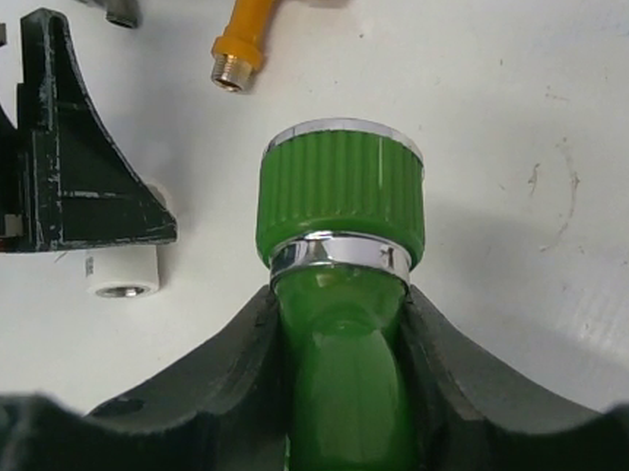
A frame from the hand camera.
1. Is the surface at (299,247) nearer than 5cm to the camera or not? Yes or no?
no
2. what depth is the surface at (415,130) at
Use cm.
26.4cm
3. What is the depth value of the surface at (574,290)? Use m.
0.212m
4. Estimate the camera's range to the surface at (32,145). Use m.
0.237m
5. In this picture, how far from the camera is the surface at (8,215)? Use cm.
23.8cm
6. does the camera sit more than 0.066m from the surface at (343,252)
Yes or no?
yes
